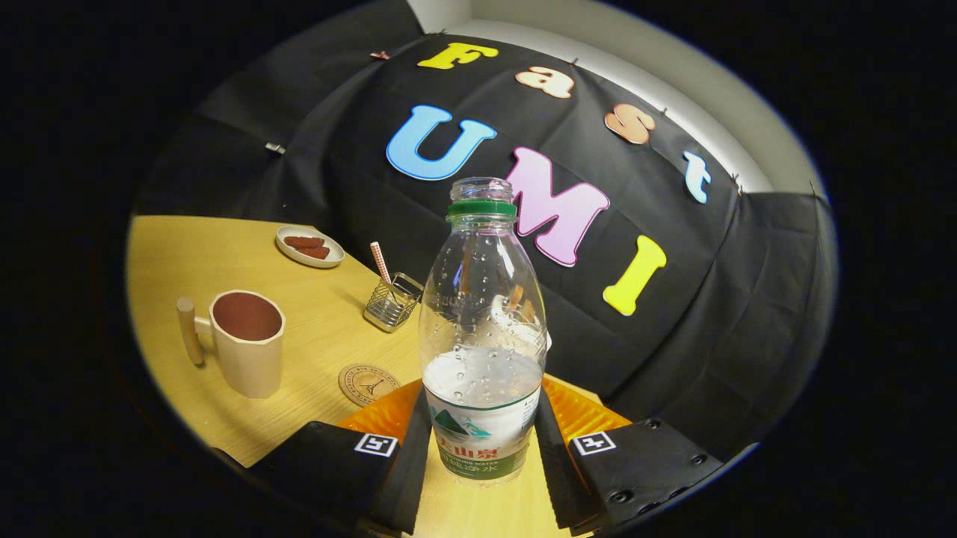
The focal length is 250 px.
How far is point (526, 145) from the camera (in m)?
0.649
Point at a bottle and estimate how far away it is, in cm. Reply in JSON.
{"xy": [483, 335], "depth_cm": 9.6}
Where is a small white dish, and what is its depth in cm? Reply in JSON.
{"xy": [290, 230], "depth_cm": 55.0}
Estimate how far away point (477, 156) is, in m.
0.657
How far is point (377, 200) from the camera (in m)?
0.697
